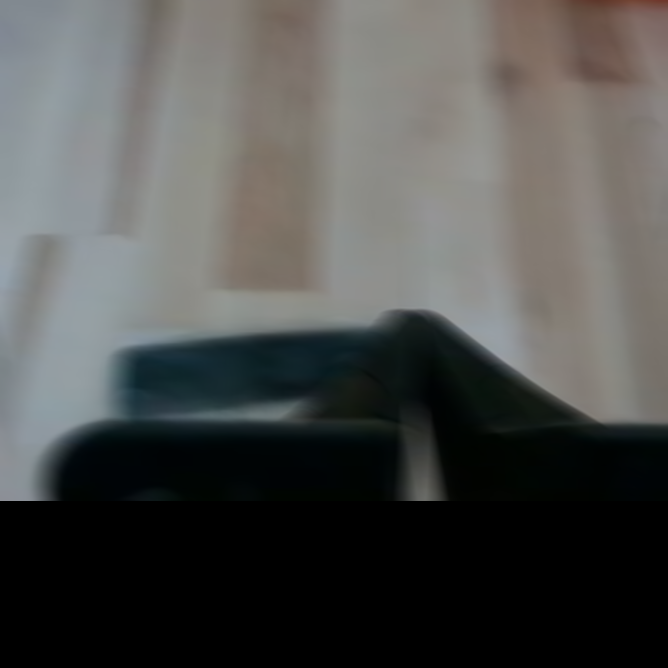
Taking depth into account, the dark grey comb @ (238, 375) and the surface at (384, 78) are sixteen centimetres apart.
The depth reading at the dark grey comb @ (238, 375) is nineteen centimetres.
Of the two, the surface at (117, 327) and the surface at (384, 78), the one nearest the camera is the surface at (117, 327).
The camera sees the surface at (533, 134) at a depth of twenty-two centimetres.
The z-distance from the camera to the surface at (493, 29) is twenty-four centimetres.
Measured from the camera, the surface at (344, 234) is twenty-one centimetres away.
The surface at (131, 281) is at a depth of twenty-one centimetres.
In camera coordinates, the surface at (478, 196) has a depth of twenty-one centimetres.
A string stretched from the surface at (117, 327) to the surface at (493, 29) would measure twenty-four centimetres.
